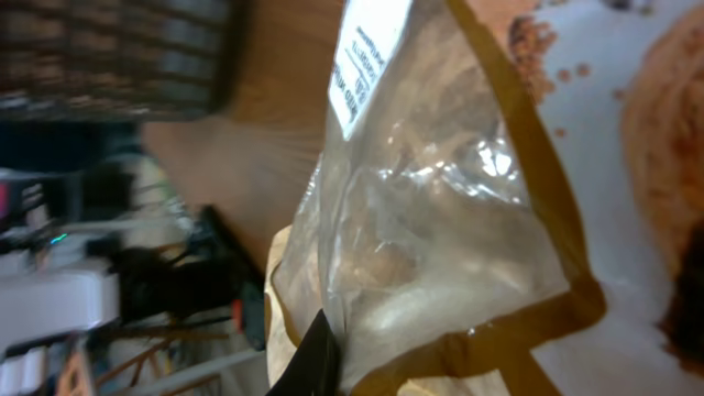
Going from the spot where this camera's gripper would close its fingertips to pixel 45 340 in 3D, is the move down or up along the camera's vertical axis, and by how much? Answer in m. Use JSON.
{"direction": "down", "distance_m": 0.103}

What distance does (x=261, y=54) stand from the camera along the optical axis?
475 millimetres

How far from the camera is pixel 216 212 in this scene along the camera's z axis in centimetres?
57.3

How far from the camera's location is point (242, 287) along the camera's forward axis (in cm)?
47.4

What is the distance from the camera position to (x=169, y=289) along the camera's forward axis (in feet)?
1.401

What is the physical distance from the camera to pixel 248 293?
0.469m

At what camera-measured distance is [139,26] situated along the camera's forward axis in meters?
0.386

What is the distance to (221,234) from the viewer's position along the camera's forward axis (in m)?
0.522

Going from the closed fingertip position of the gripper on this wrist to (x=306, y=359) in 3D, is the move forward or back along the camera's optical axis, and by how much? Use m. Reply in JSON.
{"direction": "back", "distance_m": 0.029}

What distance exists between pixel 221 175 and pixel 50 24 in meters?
0.269

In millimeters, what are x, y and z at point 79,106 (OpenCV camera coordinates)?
(-305, -102, 401)

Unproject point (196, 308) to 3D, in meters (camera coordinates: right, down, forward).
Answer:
(-0.193, 0.142, 0.449)

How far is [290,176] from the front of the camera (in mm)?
433

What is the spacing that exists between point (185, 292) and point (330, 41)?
0.344 metres

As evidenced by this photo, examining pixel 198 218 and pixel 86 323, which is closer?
pixel 86 323

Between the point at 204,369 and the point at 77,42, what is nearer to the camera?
the point at 77,42

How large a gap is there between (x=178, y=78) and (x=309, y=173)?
21.2 cm

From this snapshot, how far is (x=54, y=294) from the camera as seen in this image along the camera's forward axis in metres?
0.348

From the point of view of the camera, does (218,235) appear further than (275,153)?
Yes

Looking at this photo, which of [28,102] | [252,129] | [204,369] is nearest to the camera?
[28,102]

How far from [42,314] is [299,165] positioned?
0.955ft

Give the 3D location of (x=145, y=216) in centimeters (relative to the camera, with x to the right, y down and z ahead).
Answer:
(-142.0, 13.8, 248.0)

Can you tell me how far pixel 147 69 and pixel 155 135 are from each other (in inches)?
15.92

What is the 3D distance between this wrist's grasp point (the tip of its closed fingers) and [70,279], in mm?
391

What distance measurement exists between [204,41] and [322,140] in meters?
0.206

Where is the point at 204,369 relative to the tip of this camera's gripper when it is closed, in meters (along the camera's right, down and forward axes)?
(-0.825, 0.948, 1.923)

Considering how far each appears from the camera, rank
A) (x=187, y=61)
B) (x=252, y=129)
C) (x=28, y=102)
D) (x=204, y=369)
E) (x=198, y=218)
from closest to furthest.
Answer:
(x=28, y=102) < (x=187, y=61) < (x=252, y=129) < (x=198, y=218) < (x=204, y=369)
